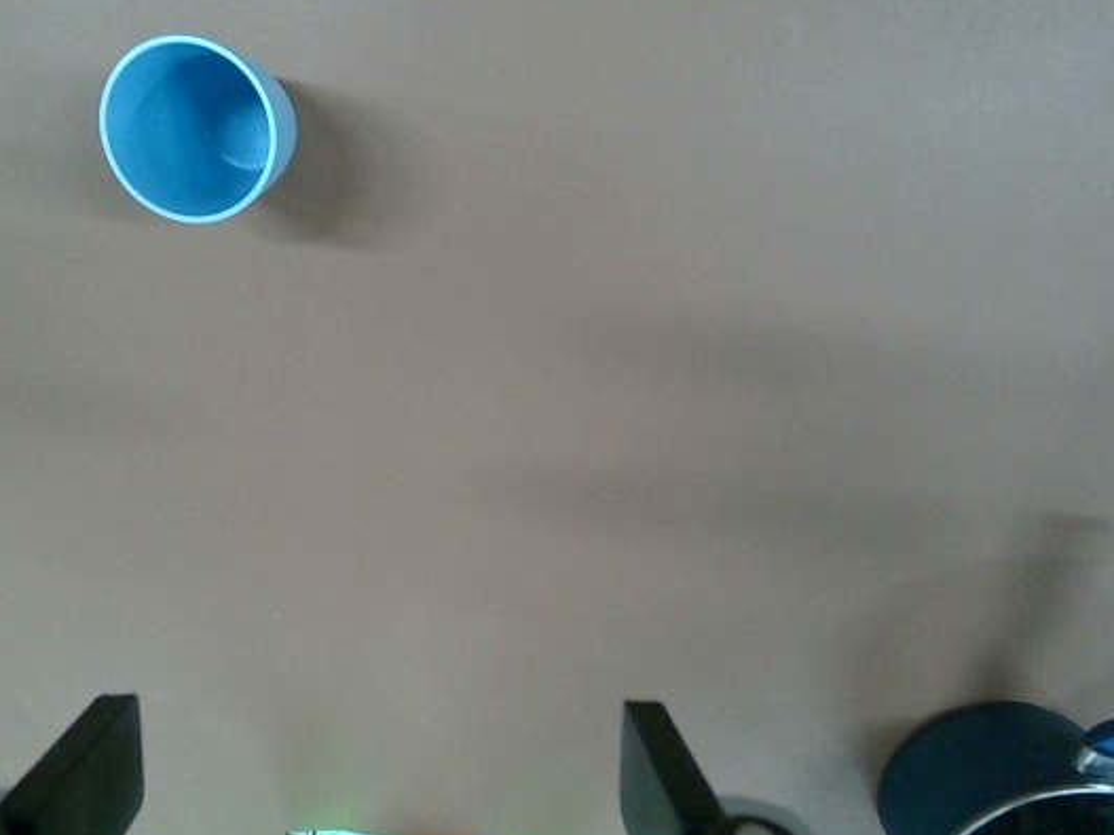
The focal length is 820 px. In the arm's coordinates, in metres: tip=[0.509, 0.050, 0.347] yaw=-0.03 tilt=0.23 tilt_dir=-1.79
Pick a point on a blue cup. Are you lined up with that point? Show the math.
Blue cup: at (197, 127)
Spot straight below the gripper: (442, 326)
Gap right in the picture ≈ -0.132 m
Gap up in the picture ≈ 0.115 m
Picture right, in the arm's axes = (cos(yaw), sin(yaw)) = (cos(-0.03), sin(-0.03)) = (1.000, -0.030)
Picture up, in the arm's axes = (-sin(yaw), cos(yaw)) = (0.030, 1.000)
Move = gap right × picture right + gap up × picture up = -0.132 × (1.000, -0.030) + 0.115 × (0.030, 1.000) = (-0.129, 0.119) m
New position = tip + move = (0.509, 0.050) + (-0.129, 0.119) = (0.380, 0.169) m
Length of the move = √((-0.129)² + 0.119²) = 0.176 m
Lined up (within 0.02 m)? 0.176 ≥ 0.02, so no
